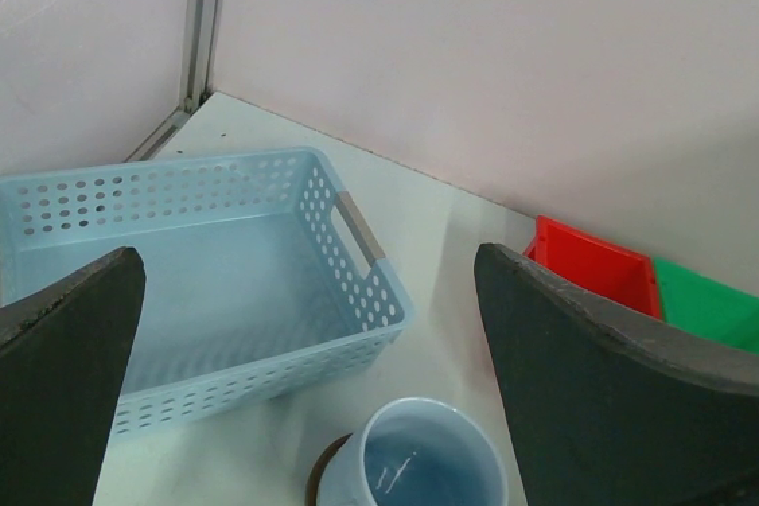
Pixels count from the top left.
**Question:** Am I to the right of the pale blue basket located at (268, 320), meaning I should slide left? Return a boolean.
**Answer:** True

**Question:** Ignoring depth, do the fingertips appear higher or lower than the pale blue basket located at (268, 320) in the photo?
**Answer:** Higher.

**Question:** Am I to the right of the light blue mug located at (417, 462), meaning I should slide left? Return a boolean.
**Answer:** False

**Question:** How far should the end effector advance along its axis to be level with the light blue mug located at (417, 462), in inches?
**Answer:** Roughly 1.3 in.

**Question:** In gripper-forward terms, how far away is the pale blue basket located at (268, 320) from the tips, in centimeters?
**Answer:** Roughly 16.1 cm.

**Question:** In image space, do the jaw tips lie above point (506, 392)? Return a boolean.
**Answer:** True.

